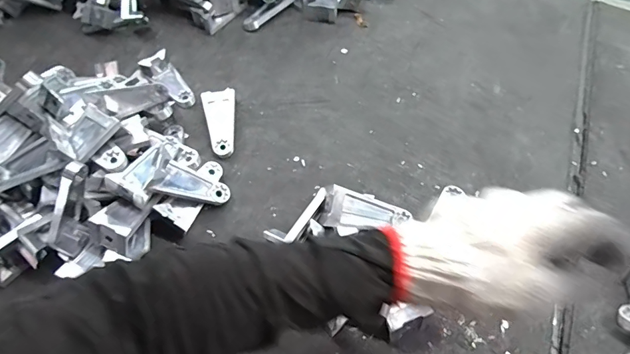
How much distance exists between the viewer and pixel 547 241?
253mm

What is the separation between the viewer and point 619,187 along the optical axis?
1.606ft

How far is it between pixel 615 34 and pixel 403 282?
61.7cm

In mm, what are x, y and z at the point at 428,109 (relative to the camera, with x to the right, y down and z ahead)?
(152, -91, 557)

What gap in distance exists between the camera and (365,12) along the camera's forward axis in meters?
0.68

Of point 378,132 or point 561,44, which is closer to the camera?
point 378,132

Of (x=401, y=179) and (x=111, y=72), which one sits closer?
(x=401, y=179)

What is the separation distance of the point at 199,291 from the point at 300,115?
1.141 feet

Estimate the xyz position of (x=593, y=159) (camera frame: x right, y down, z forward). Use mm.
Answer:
(333, -22, 509)

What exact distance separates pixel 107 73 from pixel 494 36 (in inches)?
22.39

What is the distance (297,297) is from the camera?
25.8 centimetres

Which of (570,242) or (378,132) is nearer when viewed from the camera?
(570,242)

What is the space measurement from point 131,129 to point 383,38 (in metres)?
0.40

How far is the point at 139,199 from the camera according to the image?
43.1 centimetres

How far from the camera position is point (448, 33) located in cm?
63.9

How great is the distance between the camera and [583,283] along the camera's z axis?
42.7 centimetres

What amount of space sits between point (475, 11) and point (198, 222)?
20.88 inches

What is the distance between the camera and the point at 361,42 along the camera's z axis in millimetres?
641

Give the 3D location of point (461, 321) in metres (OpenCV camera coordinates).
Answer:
(0.142, 0.140, 0.411)

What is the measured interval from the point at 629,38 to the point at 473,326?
0.52 m

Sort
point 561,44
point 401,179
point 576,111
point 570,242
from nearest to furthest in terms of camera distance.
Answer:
point 570,242, point 401,179, point 576,111, point 561,44

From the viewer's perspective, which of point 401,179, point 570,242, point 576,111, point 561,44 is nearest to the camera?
point 570,242

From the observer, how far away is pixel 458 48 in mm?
615
